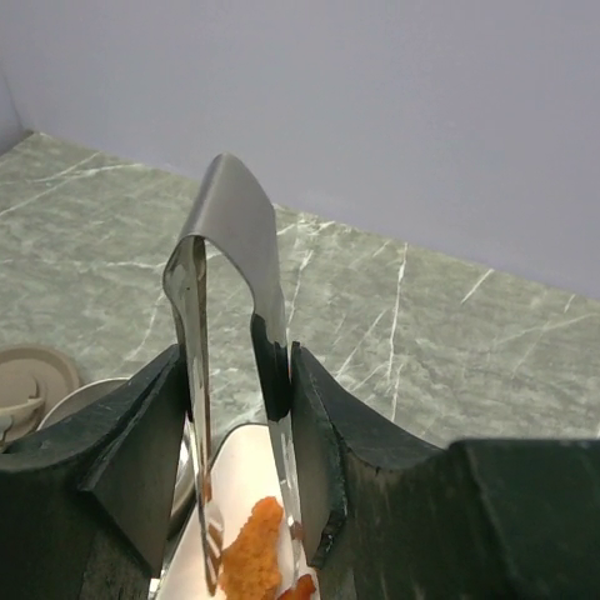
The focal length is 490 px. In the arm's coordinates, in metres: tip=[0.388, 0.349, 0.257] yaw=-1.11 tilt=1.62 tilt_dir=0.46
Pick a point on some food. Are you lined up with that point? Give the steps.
Food: pixel (251, 575)
Going straight down, the gripper lands at: (236, 358)
Error right in the picture ≈ -0.001 m
Error up in the picture ≈ -0.009 m
Picture right, in the arm's axes = (cos(yaw), sin(yaw)) = (cos(-1.11), sin(-1.11)) = (0.445, -0.896)
Picture up, in the arm's axes = (-sin(yaw), cos(yaw)) = (0.896, 0.445)
Move = error right · picture right + error up · picture up = -0.001 · (0.445, -0.896) + (-0.009) · (0.896, 0.445) = (-0.009, -0.003) m
Goal = tip + move = (0.388, 0.349) + (-0.009, -0.003) = (0.379, 0.346) m
Distance to move = √((-0.009)² + (-0.003)²) = 0.009 m
Lined up (within 0.02 m)? 0.009 < 0.02, so yes
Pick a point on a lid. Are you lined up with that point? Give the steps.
Lid: pixel (1, 394)
Going straight down, the gripper lands at: (236, 358)
Error right in the picture ≈ -0.207 m
Error up in the picture ≈ 0.122 m (measured parallel to the ground, though from here the point appears below the landing spot)
Picture right, in the arm's axes = (cos(yaw), sin(yaw)) = (cos(-1.11), sin(-1.11)) = (0.445, -0.896)
Picture up, in the arm's axes = (-sin(yaw), cos(yaw)) = (0.896, 0.445)
Move = error right · picture right + error up · picture up = -0.207 · (0.445, -0.896) + 0.122 · (0.896, 0.445) = (0.017, 0.240) m
Goal = tip + move = (0.388, 0.349) + (0.017, 0.240) = (0.405, 0.589) m
Distance to move = √(0.017² + 0.240²) = 0.241 m
Lined up (within 0.02 m)? 0.241 ≥ 0.02, so no
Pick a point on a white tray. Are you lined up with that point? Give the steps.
White tray: pixel (243, 469)
Going straight down, the gripper lands at: (236, 358)
Error right in the picture ≈ -0.008 m
Error up in the picture ≈ 0.058 m (measured parallel to the ground, though from here the point appears below the landing spot)
Picture right, in the arm's axes = (cos(yaw), sin(yaw)) = (cos(-1.11), sin(-1.11)) = (0.445, -0.896)
Picture up, in the arm's axes = (-sin(yaw), cos(yaw)) = (0.896, 0.445)
Move = error right · picture right + error up · picture up = -0.008 · (0.445, -0.896) + 0.058 · (0.896, 0.445) = (0.048, 0.033) m
Goal = tip + move = (0.388, 0.349) + (0.048, 0.033) = (0.436, 0.382) m
Distance to move = √(0.048² + 0.033²) = 0.058 m
Lined up (within 0.02 m)? 0.058 ≥ 0.02, so no
